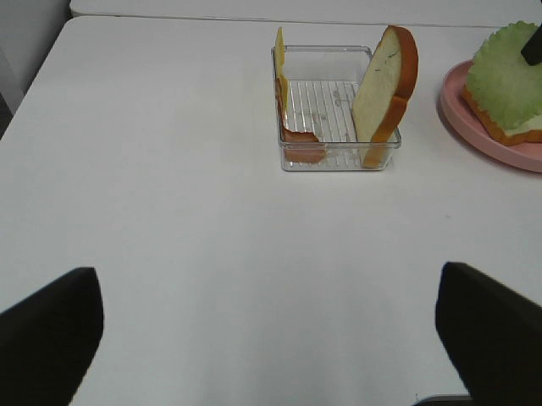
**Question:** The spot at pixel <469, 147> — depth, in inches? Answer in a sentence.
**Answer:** In camera coordinates, the spot at pixel <469, 147> has a depth of 20.5 inches.

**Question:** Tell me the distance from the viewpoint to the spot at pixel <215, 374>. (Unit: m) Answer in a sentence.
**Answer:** The spot at pixel <215, 374> has a depth from the camera of 0.329 meters.

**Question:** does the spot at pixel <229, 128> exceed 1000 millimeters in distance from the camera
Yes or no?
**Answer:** No.

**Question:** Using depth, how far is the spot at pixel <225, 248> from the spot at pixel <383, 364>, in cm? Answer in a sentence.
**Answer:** The actual distance between the spot at pixel <225, 248> and the spot at pixel <383, 364> is close to 17.1 centimeters.

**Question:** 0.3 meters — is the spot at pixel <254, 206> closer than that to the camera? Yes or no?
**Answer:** No.

